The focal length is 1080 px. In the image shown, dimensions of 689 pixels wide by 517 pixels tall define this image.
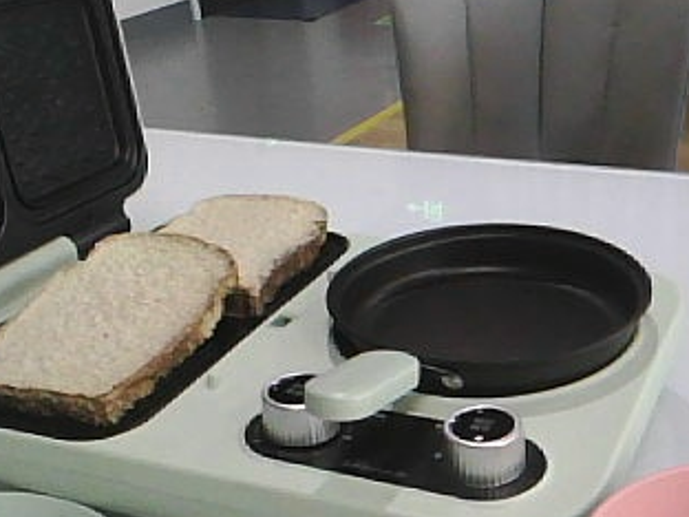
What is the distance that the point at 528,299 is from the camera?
1.892ft

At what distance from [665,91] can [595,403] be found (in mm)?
1305

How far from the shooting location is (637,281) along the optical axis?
0.531 m

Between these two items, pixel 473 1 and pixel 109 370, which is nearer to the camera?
pixel 109 370

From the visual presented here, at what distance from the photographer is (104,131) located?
71.0 centimetres

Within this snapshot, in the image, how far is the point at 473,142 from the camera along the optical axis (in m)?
1.843

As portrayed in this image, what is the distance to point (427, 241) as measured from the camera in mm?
609

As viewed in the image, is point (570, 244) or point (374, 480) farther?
point (570, 244)

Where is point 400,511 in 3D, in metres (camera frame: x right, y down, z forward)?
(0.021, 0.096, 0.409)

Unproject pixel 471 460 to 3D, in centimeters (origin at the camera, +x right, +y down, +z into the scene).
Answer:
(4.9, 7.8, 41.5)

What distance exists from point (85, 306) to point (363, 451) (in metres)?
0.190

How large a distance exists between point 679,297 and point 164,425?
26.9 centimetres

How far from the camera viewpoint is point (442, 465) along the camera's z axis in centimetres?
43.2

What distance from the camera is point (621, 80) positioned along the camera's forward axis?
1.740 m

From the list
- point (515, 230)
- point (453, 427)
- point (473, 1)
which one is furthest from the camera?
point (473, 1)

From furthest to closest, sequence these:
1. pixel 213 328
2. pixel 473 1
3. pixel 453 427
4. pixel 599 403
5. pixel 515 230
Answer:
pixel 473 1
pixel 515 230
pixel 213 328
pixel 599 403
pixel 453 427

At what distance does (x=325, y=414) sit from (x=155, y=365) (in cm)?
12.5

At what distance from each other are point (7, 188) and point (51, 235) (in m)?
0.039

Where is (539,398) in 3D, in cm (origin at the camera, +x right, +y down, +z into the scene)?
(8.6, 6.2, 47.3)

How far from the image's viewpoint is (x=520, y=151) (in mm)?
1866

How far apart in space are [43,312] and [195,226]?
12.5 centimetres

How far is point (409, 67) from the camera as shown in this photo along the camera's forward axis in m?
1.773
